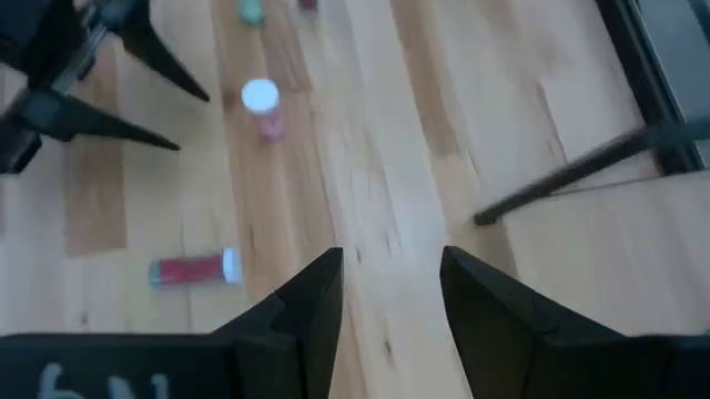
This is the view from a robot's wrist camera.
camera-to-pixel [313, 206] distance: 12.1 in
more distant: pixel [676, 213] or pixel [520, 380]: Pixel [676, 213]
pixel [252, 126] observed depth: 12.6 in
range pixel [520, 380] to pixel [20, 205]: 14.8 in
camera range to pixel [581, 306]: 10.3 in
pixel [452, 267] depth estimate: 3.7 in
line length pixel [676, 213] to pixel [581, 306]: 4.5 in
